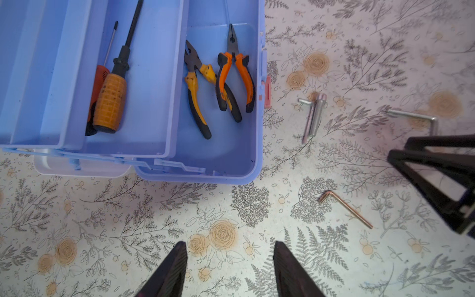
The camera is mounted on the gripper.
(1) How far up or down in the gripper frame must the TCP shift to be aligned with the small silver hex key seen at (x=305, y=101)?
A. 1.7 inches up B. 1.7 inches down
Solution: A. 1.7 inches up
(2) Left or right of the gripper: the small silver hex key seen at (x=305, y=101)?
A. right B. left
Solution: A. right
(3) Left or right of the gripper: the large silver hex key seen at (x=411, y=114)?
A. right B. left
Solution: A. right
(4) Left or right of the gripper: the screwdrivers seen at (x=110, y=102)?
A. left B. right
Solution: A. left
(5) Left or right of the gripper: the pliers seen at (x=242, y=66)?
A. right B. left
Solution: A. right
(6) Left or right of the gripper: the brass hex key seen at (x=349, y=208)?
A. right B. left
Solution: A. right
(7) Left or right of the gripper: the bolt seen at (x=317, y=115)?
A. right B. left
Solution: A. right
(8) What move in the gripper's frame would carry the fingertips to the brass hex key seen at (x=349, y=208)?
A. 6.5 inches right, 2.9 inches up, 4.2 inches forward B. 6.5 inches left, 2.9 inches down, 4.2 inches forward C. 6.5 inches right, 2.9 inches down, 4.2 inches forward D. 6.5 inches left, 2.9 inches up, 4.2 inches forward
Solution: C. 6.5 inches right, 2.9 inches down, 4.2 inches forward
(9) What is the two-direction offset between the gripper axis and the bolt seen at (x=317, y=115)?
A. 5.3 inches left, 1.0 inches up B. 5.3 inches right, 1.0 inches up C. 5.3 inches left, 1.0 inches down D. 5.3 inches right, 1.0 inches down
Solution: B. 5.3 inches right, 1.0 inches up
